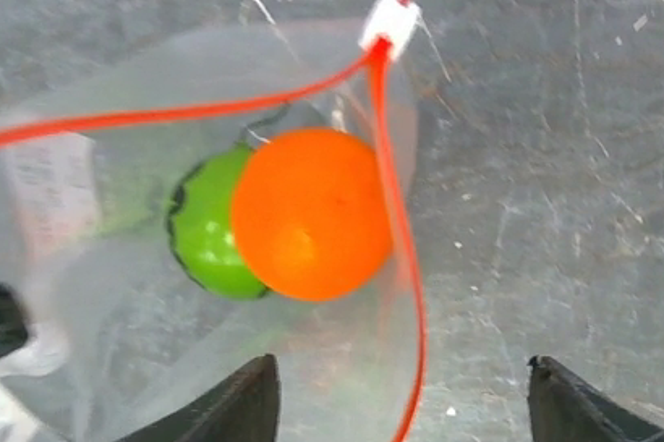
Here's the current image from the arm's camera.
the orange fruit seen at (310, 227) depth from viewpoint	26.0 centimetres
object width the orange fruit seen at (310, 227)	6.8 centimetres
